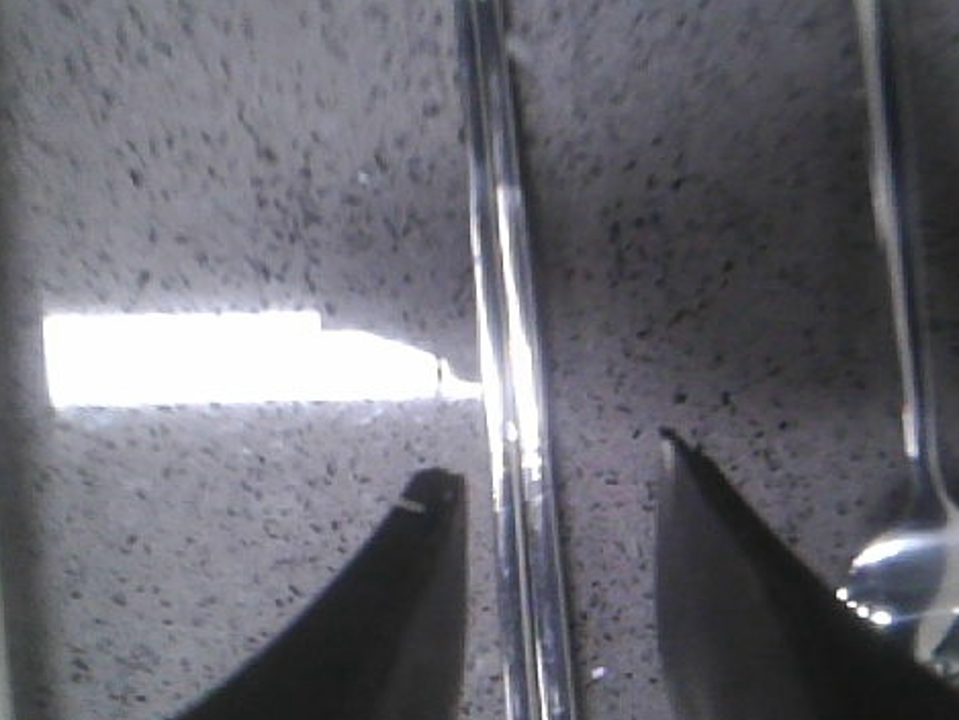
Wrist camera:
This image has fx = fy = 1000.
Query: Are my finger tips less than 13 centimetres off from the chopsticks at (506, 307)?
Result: Yep.
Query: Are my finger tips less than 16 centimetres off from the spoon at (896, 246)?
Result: Yep.
